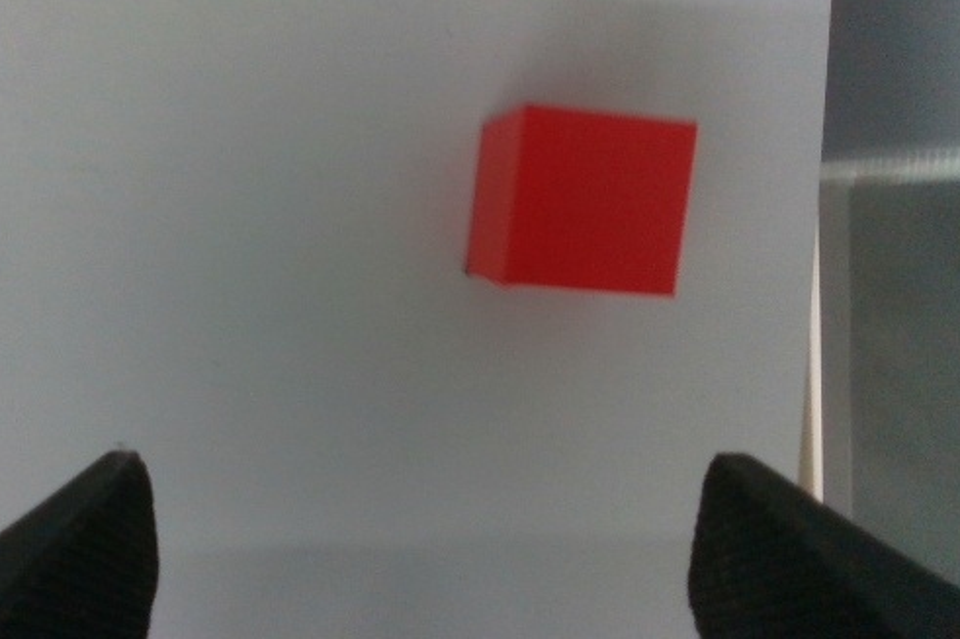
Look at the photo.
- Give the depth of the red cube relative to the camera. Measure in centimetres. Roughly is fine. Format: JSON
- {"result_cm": 24}
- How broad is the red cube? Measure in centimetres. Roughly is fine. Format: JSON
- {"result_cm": 6}
